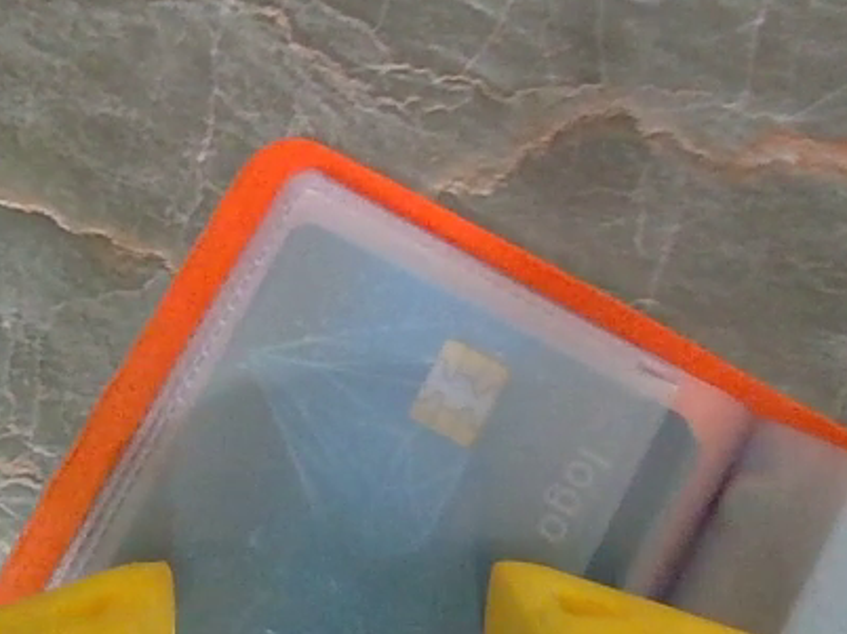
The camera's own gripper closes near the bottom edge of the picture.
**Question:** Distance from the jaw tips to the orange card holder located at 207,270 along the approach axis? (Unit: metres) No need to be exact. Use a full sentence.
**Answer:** Looking down the gripper's axis, the fingertips are behind the orange card holder located at 207,270 by 0.03 metres.

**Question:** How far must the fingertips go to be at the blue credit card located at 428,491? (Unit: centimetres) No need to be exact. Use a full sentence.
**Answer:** Right now, the blue credit card located at 428,491 is 2 centimetres from the gripper tips.

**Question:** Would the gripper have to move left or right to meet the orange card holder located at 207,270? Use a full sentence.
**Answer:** To reach the orange card holder located at 207,270, the hand has to go left.

